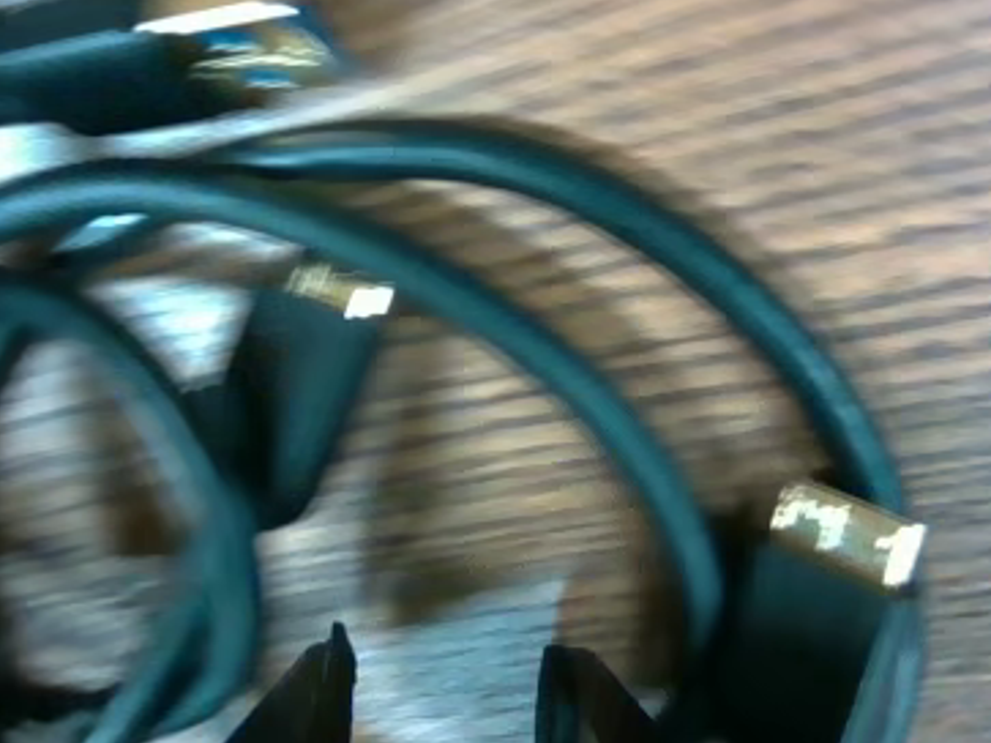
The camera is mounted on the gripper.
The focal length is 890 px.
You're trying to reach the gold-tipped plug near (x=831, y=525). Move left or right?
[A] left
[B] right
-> B
